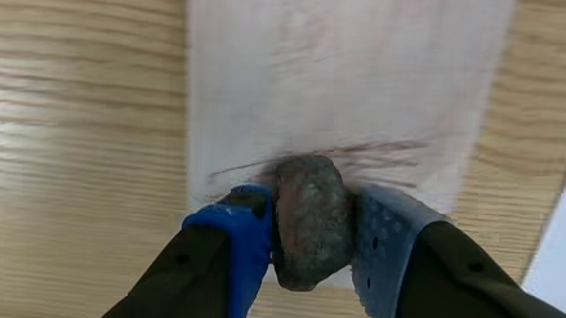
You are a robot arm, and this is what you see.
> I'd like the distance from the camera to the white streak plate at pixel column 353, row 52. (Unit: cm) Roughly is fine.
~10 centimeters.
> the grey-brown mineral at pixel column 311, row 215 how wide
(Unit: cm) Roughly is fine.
~2 centimeters.
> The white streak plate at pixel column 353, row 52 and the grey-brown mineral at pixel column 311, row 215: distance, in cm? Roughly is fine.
~4 centimeters.
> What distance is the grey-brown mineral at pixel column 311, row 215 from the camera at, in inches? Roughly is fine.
~5 inches.
